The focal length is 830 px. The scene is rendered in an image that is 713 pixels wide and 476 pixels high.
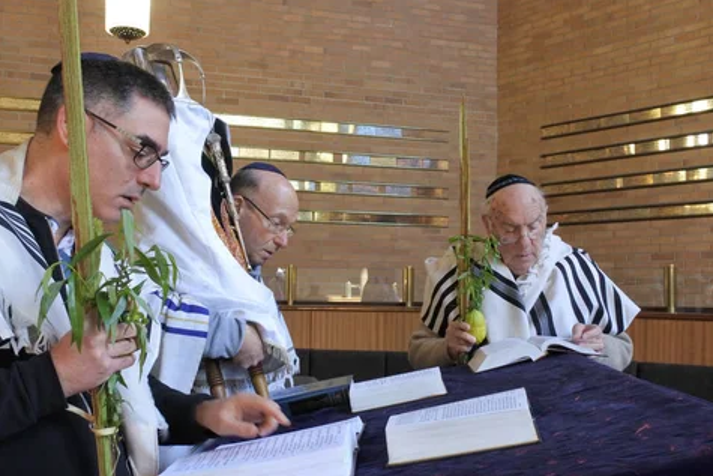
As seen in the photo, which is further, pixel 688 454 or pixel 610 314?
pixel 610 314

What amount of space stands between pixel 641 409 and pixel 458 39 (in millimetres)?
8746

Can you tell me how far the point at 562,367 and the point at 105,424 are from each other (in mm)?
1333

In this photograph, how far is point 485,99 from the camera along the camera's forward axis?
9.92 metres

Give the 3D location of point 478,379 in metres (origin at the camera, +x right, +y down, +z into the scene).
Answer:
(0.34, 0.39, 2.30)

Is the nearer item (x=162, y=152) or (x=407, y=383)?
(x=162, y=152)

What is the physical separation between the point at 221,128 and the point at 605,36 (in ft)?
24.1

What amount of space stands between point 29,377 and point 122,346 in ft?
0.55

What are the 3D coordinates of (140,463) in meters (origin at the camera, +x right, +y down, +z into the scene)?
(-0.37, 0.39, 1.42)

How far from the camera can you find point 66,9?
112cm

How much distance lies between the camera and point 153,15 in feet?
28.4

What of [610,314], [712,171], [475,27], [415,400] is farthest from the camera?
[475,27]

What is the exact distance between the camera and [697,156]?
8.19 m

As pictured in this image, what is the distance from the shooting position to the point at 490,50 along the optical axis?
32.8 ft

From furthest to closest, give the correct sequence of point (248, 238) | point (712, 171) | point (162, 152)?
1. point (712, 171)
2. point (248, 238)
3. point (162, 152)

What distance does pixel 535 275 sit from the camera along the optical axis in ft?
11.4

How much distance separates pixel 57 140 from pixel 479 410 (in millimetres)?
946

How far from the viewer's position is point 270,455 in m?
1.35

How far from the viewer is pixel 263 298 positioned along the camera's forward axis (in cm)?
235

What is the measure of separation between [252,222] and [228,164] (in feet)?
0.71

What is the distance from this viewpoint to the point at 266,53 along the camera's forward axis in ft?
29.6

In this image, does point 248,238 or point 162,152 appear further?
point 248,238

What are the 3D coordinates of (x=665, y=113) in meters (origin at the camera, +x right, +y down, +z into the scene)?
(3.12, -1.26, 8.43)
